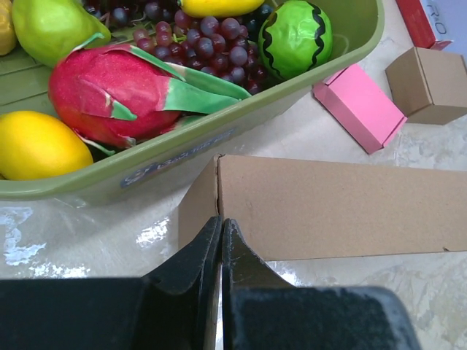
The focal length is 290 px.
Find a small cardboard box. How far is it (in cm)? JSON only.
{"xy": [297, 209], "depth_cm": 16.7}
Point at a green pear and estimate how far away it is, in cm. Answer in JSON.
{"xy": [51, 27], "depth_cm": 24.9}
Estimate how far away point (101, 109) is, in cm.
22.3
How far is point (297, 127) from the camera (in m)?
0.406
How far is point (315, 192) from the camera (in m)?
0.174
